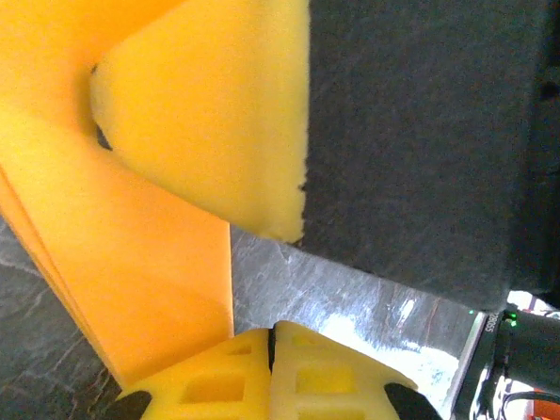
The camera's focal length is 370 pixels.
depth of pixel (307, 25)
3.9 centimetres
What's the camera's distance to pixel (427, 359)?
21.8 centimetres
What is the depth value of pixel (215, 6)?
4.2 centimetres
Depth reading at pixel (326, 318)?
13.0 centimetres
